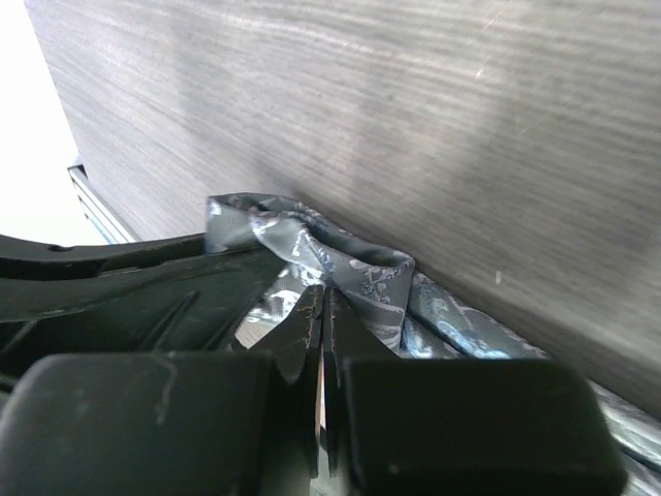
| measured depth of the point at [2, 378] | 12.0 cm. |
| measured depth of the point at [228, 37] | 16.1 cm. |
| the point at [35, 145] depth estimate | 48.9 cm. |
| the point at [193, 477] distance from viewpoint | 2.9 cm. |
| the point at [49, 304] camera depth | 12.6 cm. |
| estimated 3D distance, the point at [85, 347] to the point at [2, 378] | 2.3 cm. |
